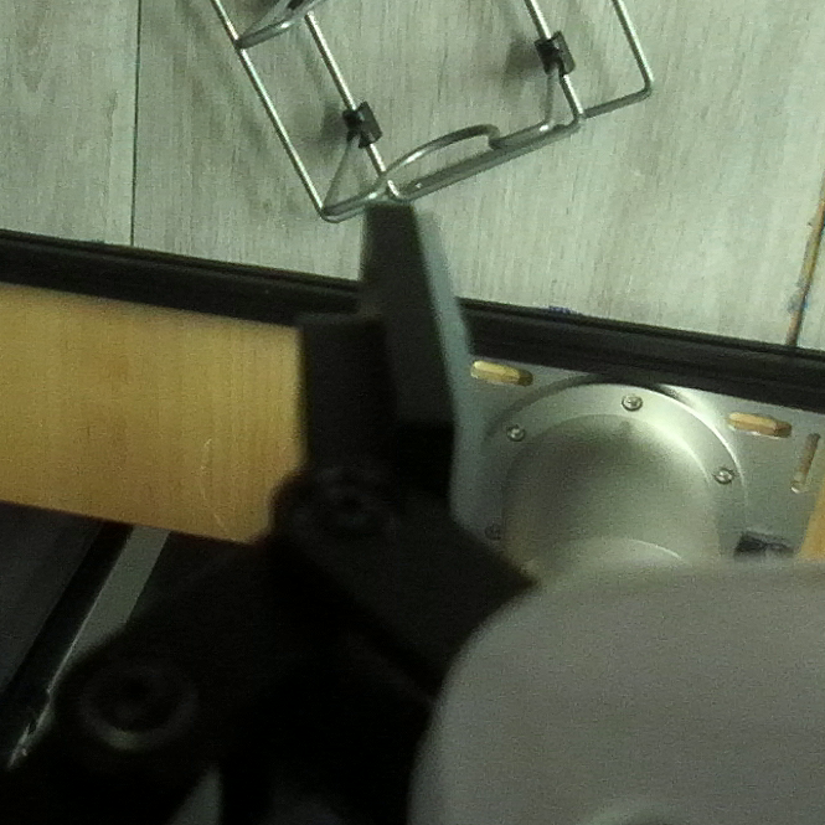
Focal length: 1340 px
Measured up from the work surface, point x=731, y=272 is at 0.0 in.
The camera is 23.1 in above the work surface.
